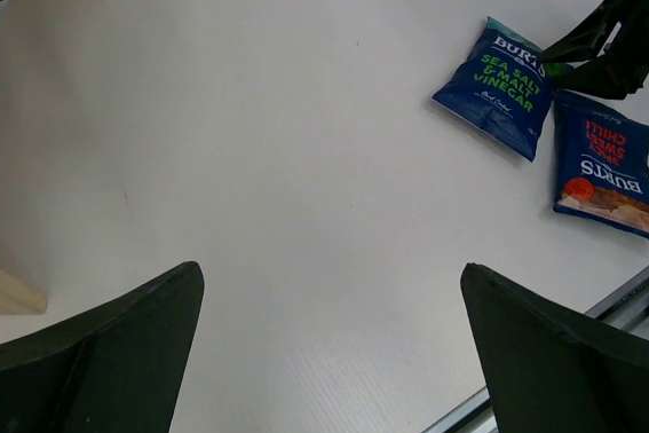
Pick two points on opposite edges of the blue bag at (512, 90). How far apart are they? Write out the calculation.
Actual span ~ 11.6 cm
Edge pixels: (466, 61), (547, 113)
Span in pixels = sqrt((547 - 466)**2 + (113 - 61)**2) = 96 px
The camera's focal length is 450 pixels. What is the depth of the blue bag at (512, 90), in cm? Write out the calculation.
Depth = focal length * actual span / span in pixels = 450 * 11.6 / 96 = 54.4 cm
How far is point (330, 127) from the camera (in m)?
0.50
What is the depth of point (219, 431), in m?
0.36
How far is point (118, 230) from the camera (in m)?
0.41
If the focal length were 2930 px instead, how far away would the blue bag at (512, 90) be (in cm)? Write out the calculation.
Depth = focal length * actual span / span in pixels = 2930 * 11.6 / 96 = 354.0 cm
